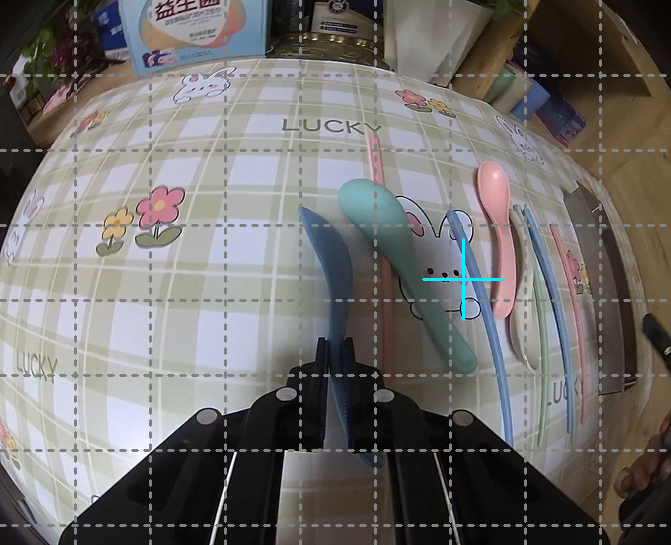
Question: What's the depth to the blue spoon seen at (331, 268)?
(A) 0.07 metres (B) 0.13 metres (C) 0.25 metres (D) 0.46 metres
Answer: B

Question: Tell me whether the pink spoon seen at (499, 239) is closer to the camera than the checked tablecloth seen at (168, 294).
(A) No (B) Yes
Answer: A

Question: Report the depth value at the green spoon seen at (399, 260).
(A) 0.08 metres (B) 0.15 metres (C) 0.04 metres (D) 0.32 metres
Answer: B

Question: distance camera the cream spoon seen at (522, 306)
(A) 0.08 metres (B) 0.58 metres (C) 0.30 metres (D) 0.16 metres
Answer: D

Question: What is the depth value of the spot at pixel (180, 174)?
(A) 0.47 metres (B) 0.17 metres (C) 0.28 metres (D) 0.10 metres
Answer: B

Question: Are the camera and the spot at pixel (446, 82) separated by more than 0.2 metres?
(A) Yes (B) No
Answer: A

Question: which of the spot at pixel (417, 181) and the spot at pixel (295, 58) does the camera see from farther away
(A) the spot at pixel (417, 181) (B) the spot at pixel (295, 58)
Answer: B

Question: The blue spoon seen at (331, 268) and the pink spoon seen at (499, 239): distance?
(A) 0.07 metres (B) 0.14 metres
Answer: B

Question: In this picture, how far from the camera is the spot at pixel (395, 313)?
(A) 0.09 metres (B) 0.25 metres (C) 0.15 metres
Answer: C

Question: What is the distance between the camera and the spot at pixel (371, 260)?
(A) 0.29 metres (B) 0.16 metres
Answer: B

